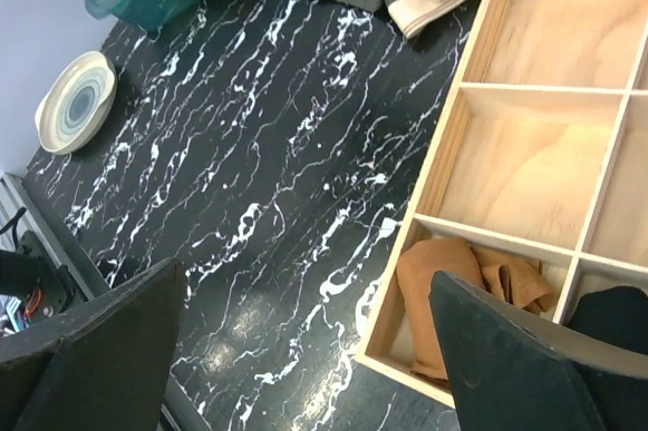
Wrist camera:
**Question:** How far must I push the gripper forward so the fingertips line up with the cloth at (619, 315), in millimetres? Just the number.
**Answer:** 33

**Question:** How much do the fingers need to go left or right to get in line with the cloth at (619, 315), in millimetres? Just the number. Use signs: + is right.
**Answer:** 175

